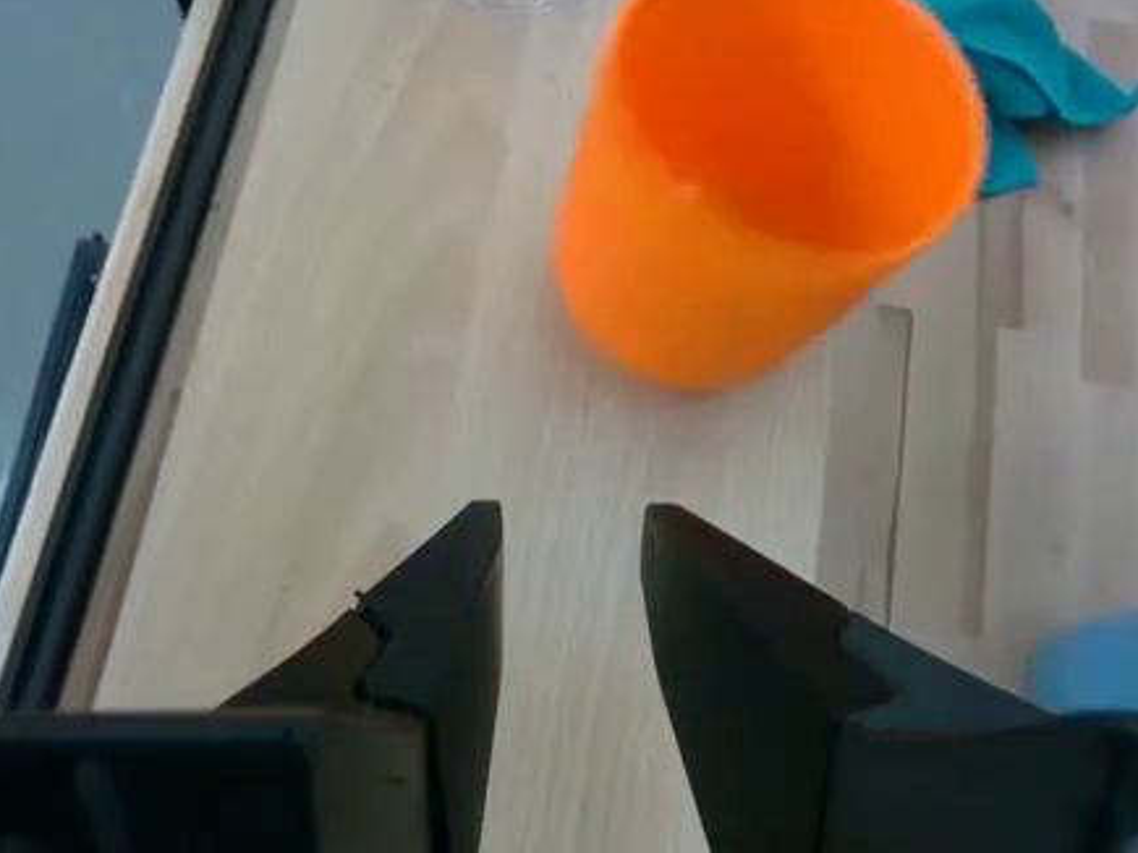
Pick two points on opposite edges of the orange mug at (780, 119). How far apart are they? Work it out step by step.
Real size: about 10.9 cm
Edges: (562, 286), (922, 12)
Apparent size = sqrt((922 - 562)^2 + (286 - 12)^2) = 452 px
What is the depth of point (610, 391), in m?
0.262
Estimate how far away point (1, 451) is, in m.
1.225
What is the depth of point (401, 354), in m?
0.263
